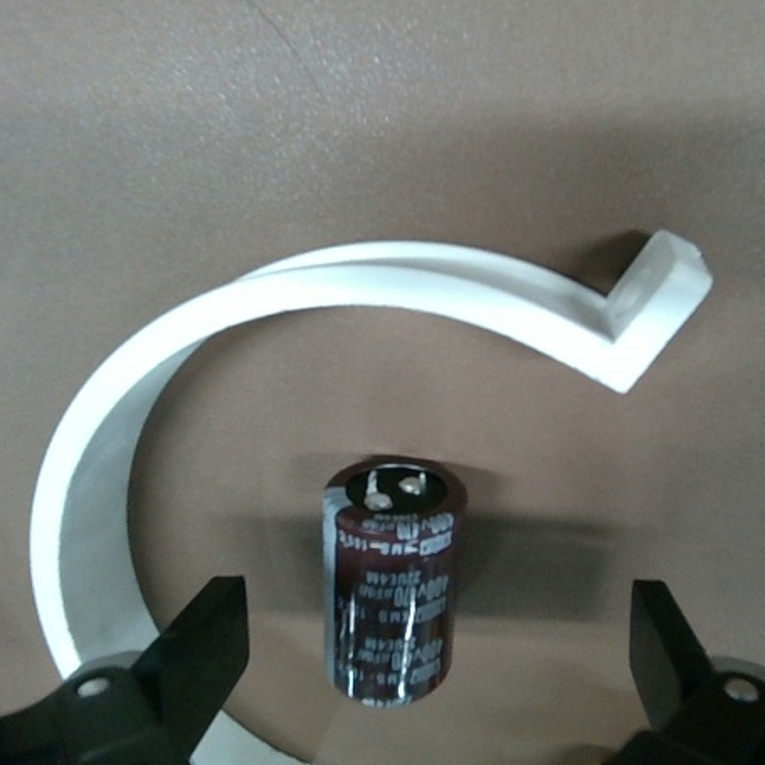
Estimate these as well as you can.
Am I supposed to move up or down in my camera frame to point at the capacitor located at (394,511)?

up

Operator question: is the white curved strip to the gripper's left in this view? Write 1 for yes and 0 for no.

1

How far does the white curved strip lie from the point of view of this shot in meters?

0.152 m

